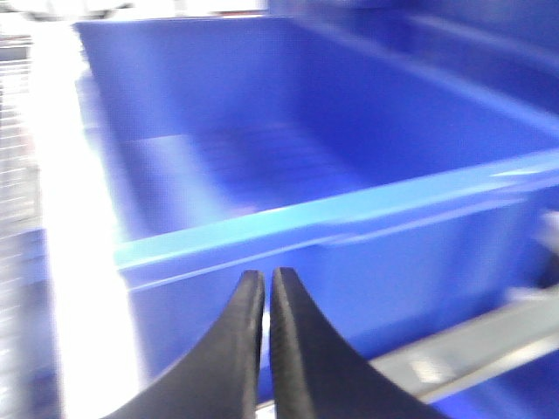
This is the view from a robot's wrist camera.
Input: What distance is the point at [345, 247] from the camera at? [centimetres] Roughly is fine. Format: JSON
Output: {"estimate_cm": 24}
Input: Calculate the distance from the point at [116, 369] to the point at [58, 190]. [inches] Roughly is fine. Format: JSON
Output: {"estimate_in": 9}
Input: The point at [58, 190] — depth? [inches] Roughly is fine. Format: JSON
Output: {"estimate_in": 18}
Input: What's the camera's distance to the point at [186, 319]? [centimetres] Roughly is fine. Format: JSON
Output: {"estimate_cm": 23}
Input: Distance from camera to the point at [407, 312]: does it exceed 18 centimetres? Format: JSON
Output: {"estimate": true}
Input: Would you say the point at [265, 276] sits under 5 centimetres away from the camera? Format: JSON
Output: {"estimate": false}
